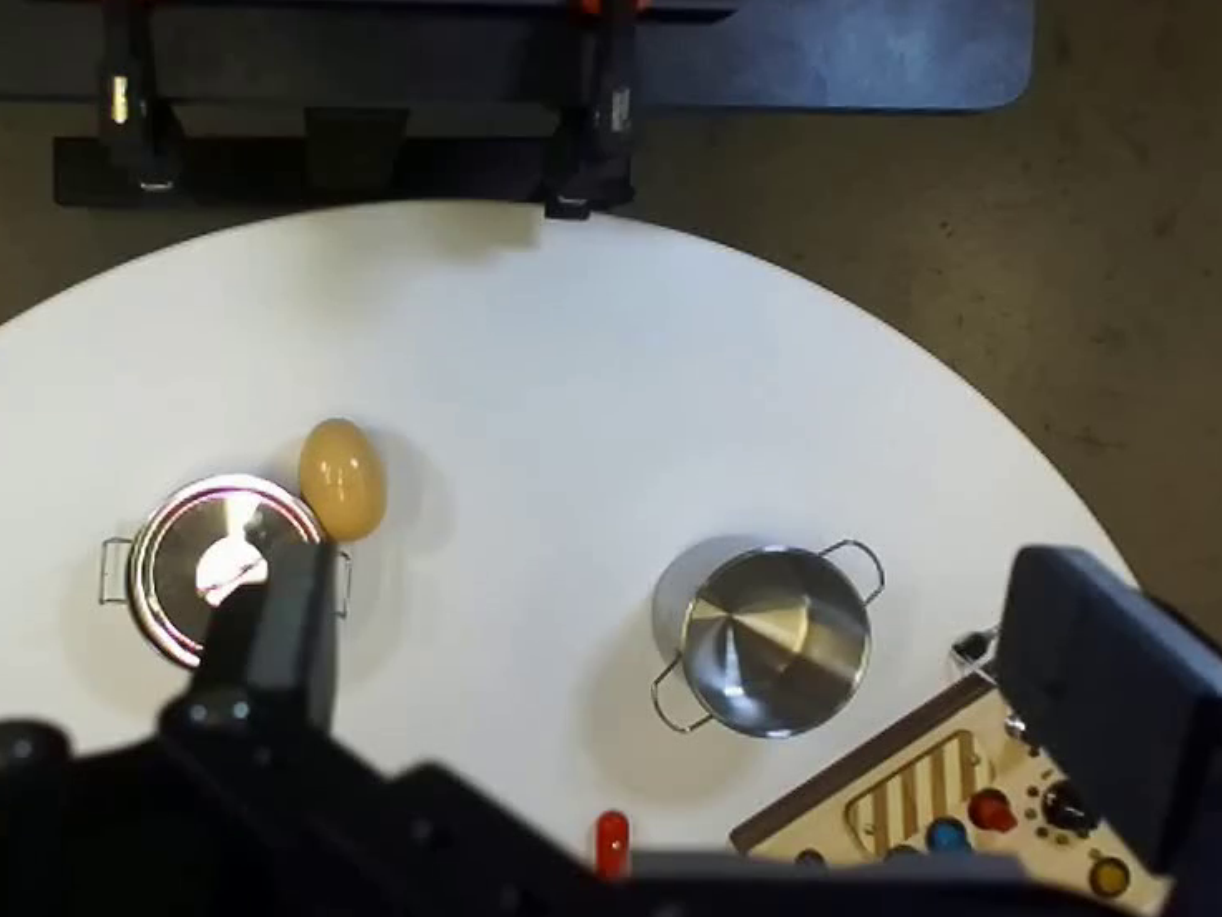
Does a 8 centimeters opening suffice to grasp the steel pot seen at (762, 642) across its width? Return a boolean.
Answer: False
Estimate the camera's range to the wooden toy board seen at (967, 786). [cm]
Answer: About 65.7 centimeters.
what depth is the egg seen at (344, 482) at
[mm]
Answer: About 602 millimeters.
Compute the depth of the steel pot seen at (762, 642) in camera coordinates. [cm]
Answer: About 59.9 centimeters.
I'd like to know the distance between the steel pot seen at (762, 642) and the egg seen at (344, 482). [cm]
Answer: About 22.0 centimeters.
